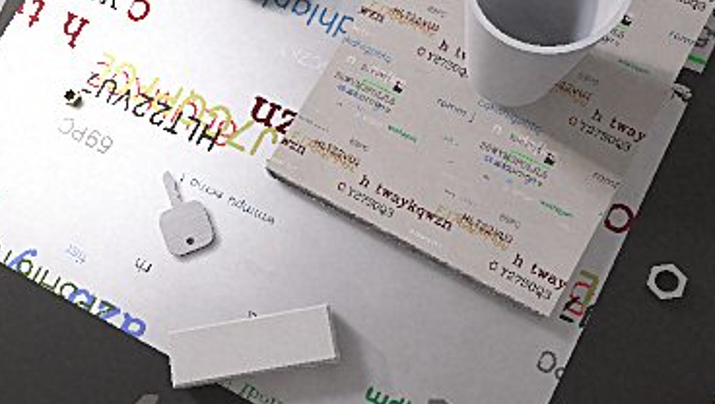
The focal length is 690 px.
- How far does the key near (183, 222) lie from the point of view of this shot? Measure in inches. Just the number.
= 14.5
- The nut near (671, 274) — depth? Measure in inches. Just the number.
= 14.1
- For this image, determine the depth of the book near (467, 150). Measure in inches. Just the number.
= 14.4
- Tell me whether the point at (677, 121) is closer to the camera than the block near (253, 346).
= no
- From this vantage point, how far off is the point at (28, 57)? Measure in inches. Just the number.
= 15.8
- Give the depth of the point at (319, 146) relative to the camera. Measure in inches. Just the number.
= 14.4
